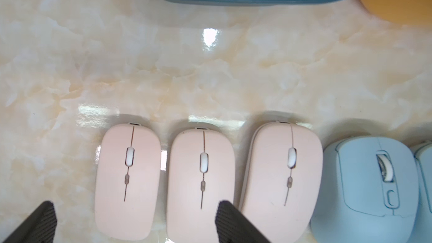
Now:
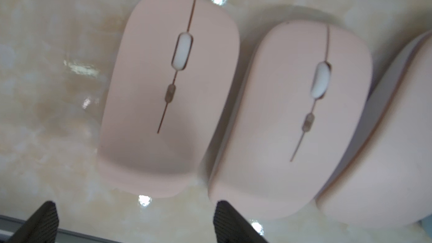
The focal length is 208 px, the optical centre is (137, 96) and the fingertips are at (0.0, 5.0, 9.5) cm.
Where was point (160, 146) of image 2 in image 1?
[128, 208]
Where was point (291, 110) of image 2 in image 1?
[192, 181]
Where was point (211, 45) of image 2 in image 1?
[144, 150]
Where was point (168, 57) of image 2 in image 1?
[122, 160]
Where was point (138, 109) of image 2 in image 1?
[112, 188]
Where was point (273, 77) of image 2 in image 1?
[179, 163]
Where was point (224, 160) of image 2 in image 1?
[167, 212]
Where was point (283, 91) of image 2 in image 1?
[186, 170]
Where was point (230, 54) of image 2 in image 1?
[155, 154]
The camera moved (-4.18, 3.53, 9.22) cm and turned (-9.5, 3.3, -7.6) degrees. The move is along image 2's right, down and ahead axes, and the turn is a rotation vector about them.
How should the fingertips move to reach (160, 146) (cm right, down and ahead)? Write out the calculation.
Same point in image 1: (128, 208)
Lens distortion: small
With the camera's turn undone = (128, 208) rotated by (9.5, -3.3, 7.6) degrees = (105, 165)
Parallax in x = 105 − 160 = -55 px
Pixels from centre = 105 − 137 = -32 px
Depth = (focal length × move right − pixels from centre × move ahead) ÷ parallax = (208 × (-4.18) − (-32) × 9.22) ÷ (-55) = (-869.44 − (-295.04)) ÷ (-55) = -574.4 ÷ (-55) = 10.4 cm
Right of the camera ≈ 1.2 cm
Down from the camera ≈ 2.3 cm
Offset = (right, down, depth) − fingertips = (1.2, 2.3, 10.4) − (0.0, 5.0, 9.5) = (1.2, -2.7, 0.9) cm
Would closing now pinch that exact spot? no
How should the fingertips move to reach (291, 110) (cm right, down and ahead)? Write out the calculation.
Same point in image 1: (192, 181)
Lens distortion: small
With the camera's turn undone = (192, 181) rotated by (9.5, -3.3, 7.6) degrees = (168, 148)
Parallax in x = 168 − 291 = -123 px
Pixels from centre = 168 − 137 = 31 px
Depth = (focal length × move right − pixels from centre × move ahead) ÷ parallax = (208 × (-4.18) − 31 × 9.22) ÷ (-123) = (-869.44 − 285.82) ÷ (-123) = -1155.26 ÷ (-123) = 9.4 cm
Right of the camera = (x − centre x) × depth ÷ focal length = (291 − 137) × 9.4 ÷ 208 = 7.0 cm
Down from the camera = (y − centre y) × depth ÷ focal length = (110 − 96) × 9.4 ÷ 208 = 0.6 cm
Offset = (right, down, depth) − fingertips = (7.0, 0.6, 9.4) − (0.0, 5.0, 9.5) = (7.0, -4.4, -0.1) cm
Would closing now pinch that exact spot? no
